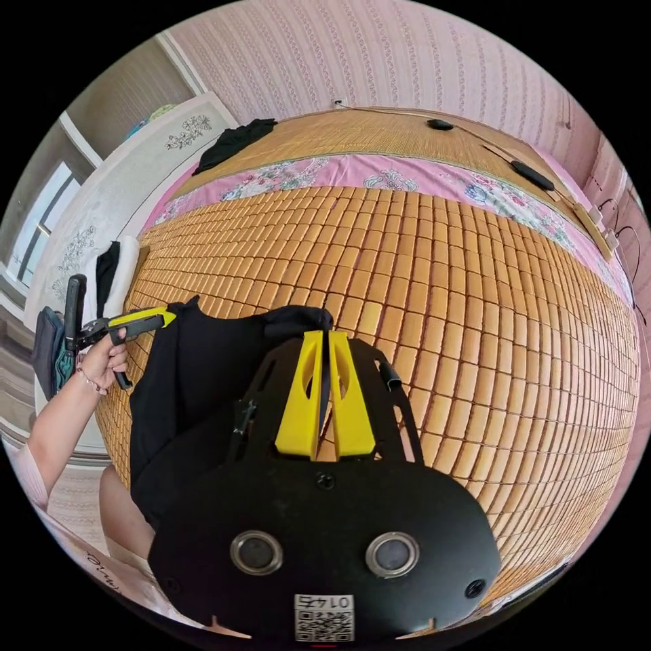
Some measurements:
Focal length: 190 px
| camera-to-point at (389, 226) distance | 10.0 inches. |
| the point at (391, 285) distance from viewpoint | 8.7 inches. |
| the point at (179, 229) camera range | 18.5 inches. |
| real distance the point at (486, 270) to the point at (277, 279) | 11.7 inches. |
